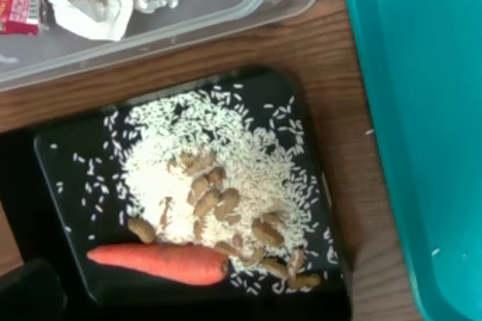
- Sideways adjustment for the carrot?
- 6.6 centimetres left
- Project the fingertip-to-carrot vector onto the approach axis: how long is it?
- Approx. 19.3 centimetres
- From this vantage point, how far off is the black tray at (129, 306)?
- Approx. 40.2 centimetres
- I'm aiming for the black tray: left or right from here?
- Left
